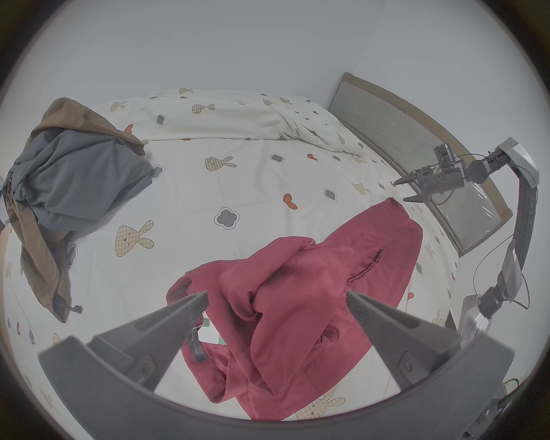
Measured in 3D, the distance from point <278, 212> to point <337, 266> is 17.5 centimeters.
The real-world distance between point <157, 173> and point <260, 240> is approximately 30.1 centimeters.
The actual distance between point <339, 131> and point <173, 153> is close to 72.9 centimeters.
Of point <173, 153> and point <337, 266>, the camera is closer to point <337, 266>.
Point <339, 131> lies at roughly 64.1 centimeters from the camera.
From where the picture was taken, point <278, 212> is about 31.2 centimeters away.
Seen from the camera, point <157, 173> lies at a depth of 29.3 centimeters.
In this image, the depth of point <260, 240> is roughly 26.4 centimeters.
